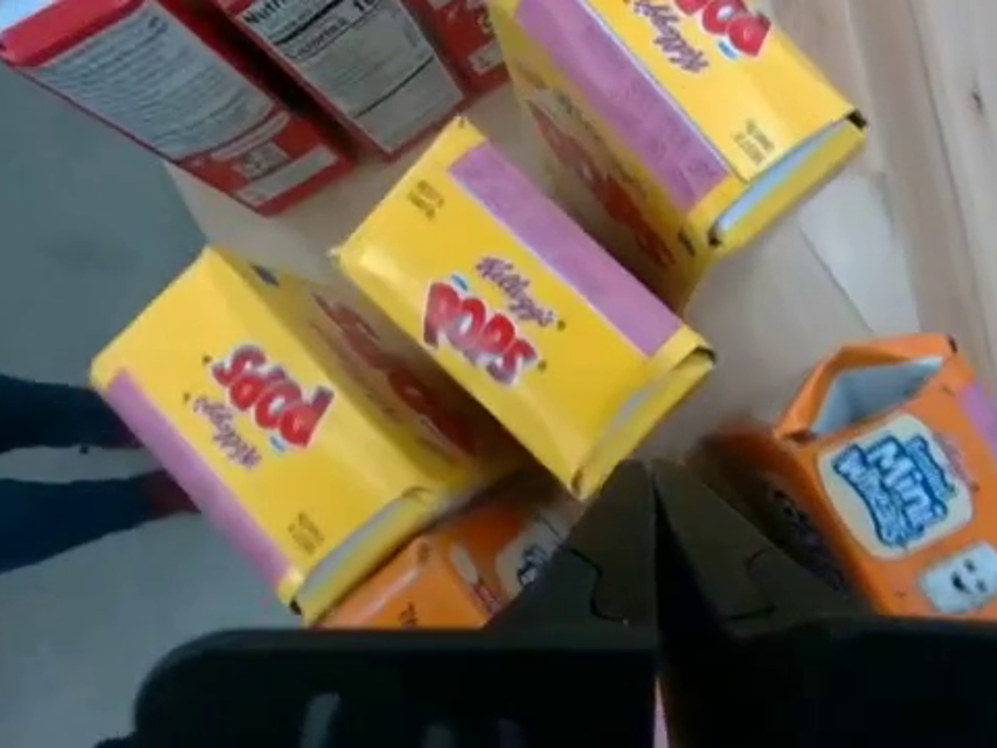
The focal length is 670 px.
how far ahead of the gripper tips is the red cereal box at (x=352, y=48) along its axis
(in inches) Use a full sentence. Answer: Looking down the gripper's axis, the fingertips are behind the red cereal box at (x=352, y=48) by 4.6 in.
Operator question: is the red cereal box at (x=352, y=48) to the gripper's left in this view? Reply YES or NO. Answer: YES
